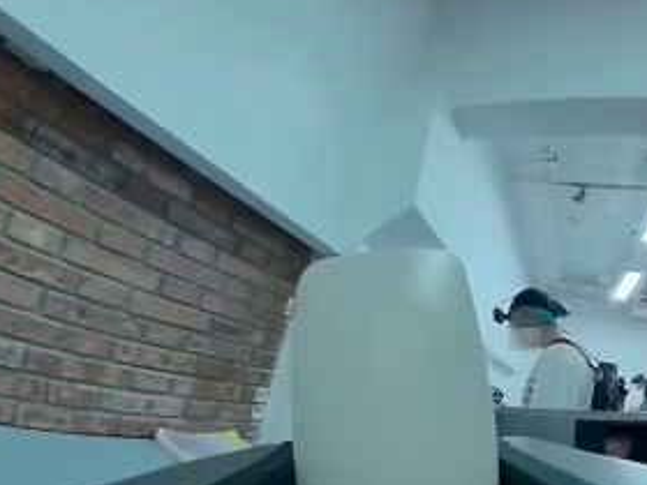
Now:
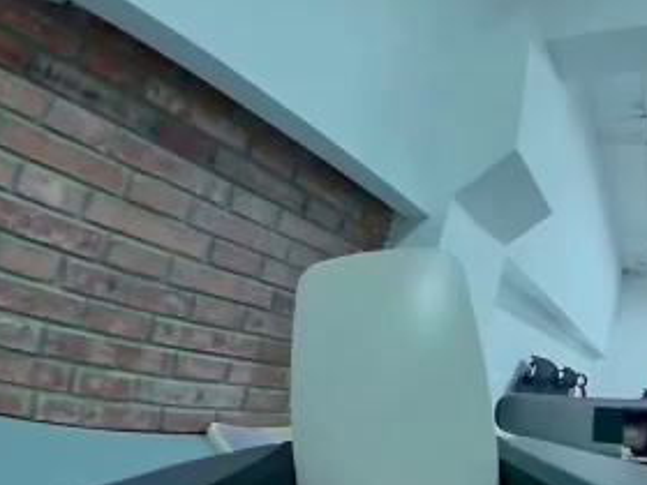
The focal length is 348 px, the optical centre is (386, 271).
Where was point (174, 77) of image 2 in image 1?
[136, 142]
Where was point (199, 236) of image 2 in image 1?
[152, 273]
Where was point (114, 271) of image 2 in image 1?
[84, 301]
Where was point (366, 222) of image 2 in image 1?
[288, 259]
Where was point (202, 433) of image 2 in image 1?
[151, 437]
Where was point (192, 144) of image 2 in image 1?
[150, 197]
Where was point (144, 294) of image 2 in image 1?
[107, 320]
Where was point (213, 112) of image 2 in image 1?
[167, 170]
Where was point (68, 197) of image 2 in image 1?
[49, 240]
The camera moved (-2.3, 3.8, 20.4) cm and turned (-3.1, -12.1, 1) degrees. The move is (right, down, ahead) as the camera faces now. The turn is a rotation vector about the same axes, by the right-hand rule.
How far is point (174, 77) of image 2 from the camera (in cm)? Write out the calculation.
Same point in image 1: (136, 142)
Lens distortion: too large to triangulate
Depth ≈ 53.5 cm
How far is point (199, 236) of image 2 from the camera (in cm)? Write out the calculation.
Same point in image 1: (152, 273)
Lens distortion: too large to triangulate
Depth ≈ 62.1 cm
